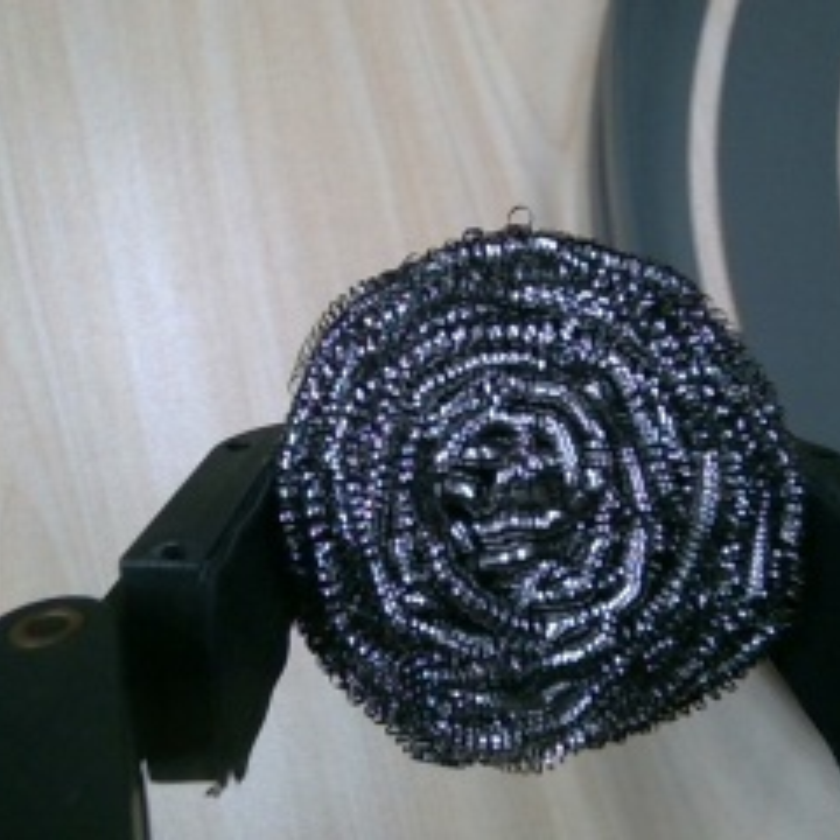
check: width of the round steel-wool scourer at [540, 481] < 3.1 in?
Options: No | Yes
Yes
